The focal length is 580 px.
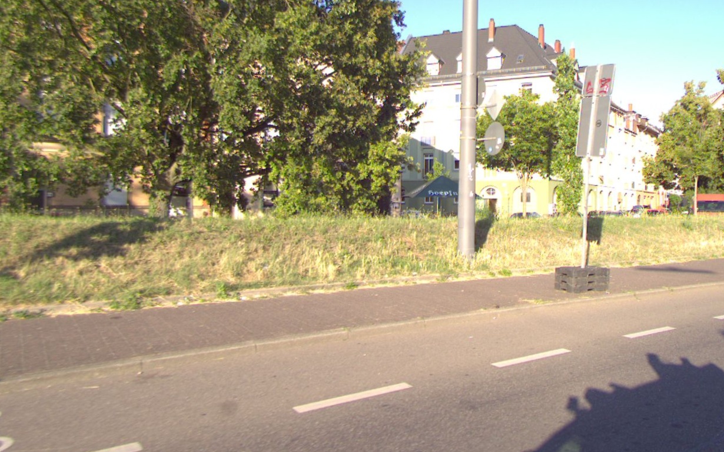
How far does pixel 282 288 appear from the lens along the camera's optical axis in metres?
8.45

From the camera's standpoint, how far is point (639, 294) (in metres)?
8.70

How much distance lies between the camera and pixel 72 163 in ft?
58.1

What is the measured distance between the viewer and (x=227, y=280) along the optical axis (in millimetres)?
8225

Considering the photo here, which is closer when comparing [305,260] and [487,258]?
[305,260]

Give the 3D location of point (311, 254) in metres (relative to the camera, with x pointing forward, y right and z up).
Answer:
(9.79, -0.81, -0.44)

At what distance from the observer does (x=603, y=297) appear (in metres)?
8.25

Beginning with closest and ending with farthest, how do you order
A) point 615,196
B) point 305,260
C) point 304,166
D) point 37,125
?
1. point 305,260
2. point 37,125
3. point 304,166
4. point 615,196

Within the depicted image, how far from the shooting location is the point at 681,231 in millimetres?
15696

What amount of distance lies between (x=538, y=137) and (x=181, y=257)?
2473cm

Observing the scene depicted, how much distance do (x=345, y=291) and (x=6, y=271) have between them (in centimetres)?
419

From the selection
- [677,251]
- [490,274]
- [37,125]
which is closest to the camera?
[490,274]

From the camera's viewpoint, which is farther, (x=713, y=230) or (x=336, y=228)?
(x=713, y=230)

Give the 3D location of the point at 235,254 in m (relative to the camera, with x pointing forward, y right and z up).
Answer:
(9.08, -1.89, -0.40)

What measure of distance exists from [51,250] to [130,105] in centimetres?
680

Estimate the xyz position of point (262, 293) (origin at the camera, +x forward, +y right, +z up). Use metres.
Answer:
(8.19, -1.34, -0.88)

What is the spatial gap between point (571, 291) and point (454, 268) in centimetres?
241

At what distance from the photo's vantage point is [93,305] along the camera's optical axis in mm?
7219

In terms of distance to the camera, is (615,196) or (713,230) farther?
(615,196)

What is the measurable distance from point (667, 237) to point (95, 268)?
1363 cm

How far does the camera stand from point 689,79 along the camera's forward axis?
167 ft

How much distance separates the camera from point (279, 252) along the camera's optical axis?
31.8ft

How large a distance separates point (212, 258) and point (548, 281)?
5.32 metres
